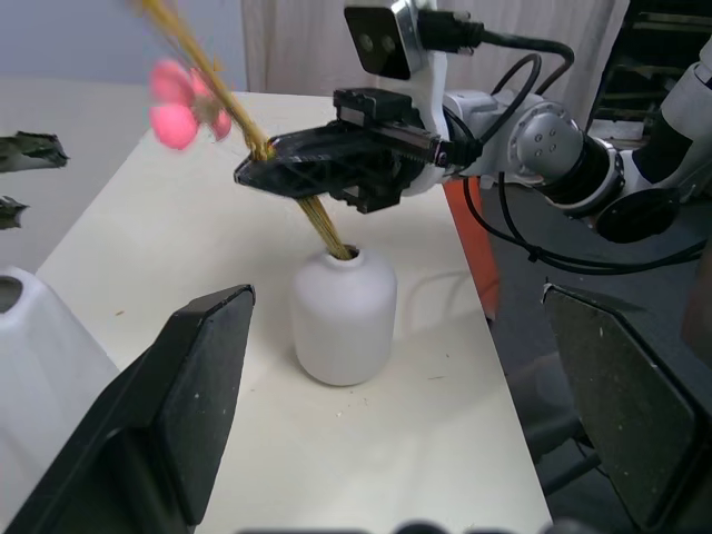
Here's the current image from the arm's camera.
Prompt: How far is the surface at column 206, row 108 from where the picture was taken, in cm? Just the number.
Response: 19.1

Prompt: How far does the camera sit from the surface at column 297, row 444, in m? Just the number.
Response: 0.271

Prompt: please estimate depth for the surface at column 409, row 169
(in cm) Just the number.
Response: 25.4

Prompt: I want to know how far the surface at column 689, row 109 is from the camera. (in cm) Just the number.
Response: 28.7

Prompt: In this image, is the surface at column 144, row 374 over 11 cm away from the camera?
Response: No.

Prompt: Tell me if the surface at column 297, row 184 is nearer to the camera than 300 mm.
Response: Yes.

